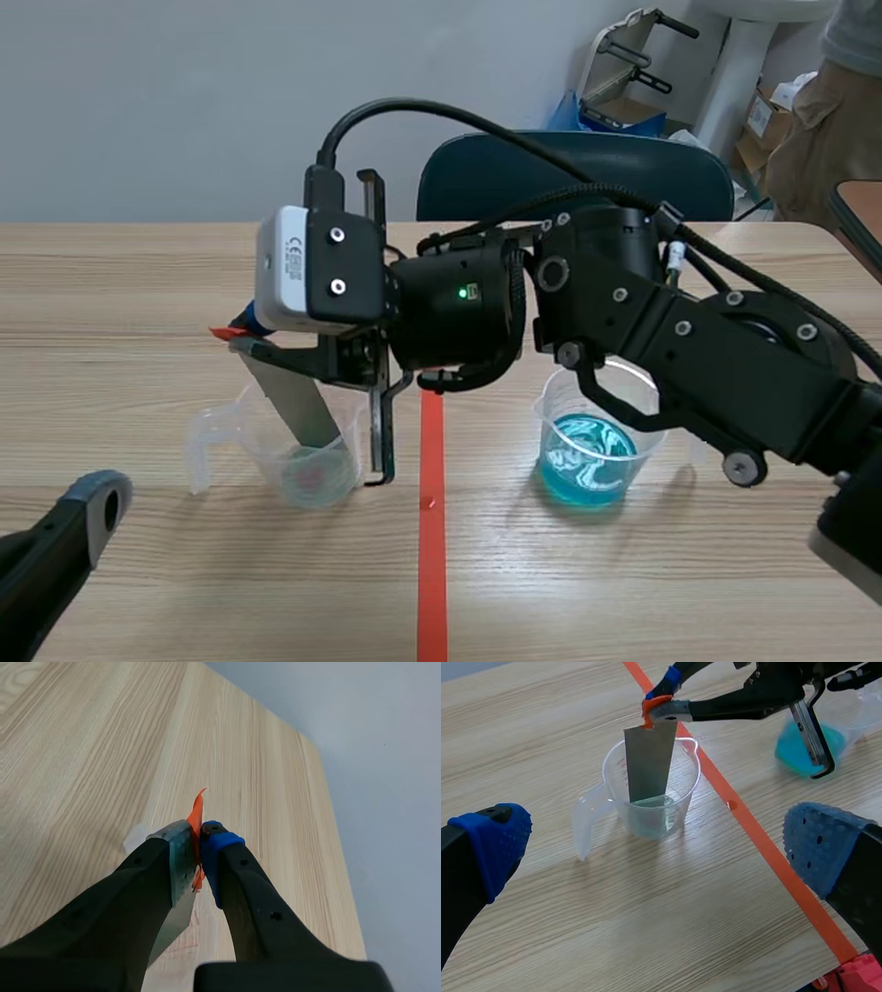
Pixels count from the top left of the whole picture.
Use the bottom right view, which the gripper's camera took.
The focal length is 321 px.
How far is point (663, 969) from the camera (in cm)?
28.9
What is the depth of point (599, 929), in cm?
31.0
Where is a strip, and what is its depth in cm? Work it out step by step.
Position in the image: (651, 760)
Edge pixels: (627, 763), (671, 760)
Size in pixels = sqrt((671 - 627)**2 + (763 - 760)**2) = 44 px
Actual size ~ 4.0 cm
Depth = focal length * actual size / size in pixels = 321 * 4.0 / 44 = 29.2 cm
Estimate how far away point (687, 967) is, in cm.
28.9
